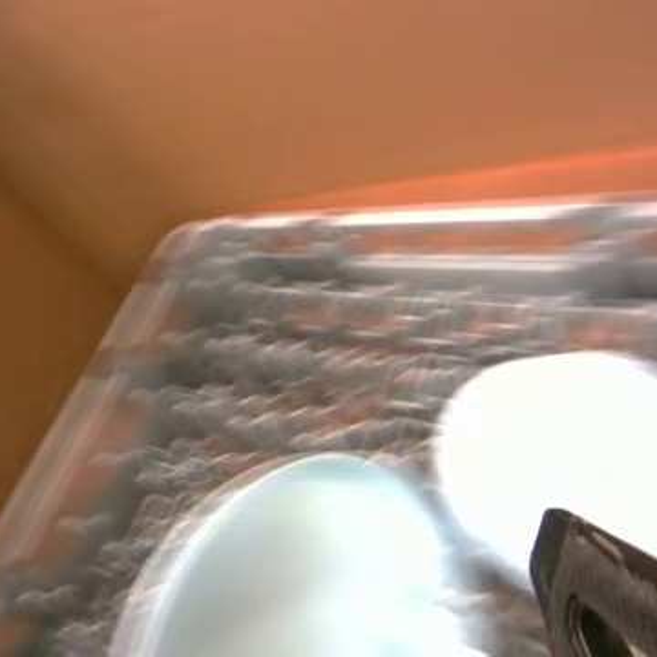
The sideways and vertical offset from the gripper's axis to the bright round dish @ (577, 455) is 0.145 m right and 0.091 m down.
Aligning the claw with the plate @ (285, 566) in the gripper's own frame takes 0.017 m right and 0.140 m down.
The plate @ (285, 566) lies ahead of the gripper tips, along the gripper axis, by 0.121 m.
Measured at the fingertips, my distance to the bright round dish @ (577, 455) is 0.221 m.
